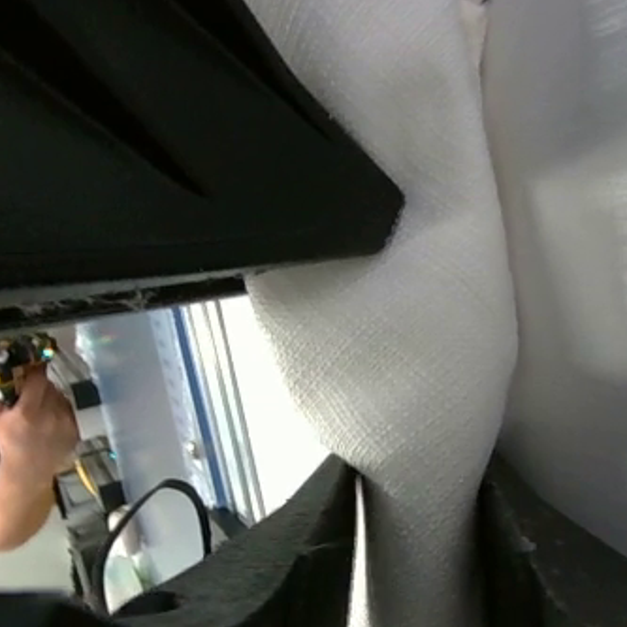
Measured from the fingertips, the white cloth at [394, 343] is 3.7 cm away.
